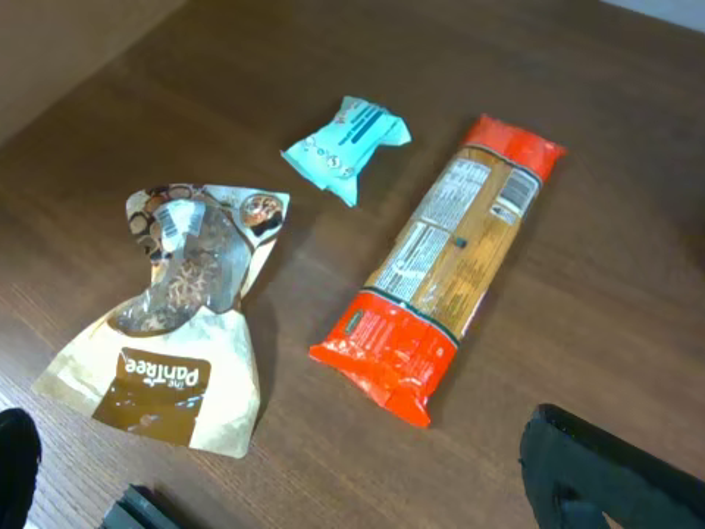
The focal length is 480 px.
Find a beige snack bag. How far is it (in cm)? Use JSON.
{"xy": [153, 372], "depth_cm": 34.6}
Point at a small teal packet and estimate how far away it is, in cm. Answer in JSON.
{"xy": [329, 156], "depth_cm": 42.4}
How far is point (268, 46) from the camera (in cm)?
56.9
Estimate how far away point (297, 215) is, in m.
0.446
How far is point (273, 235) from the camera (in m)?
0.411
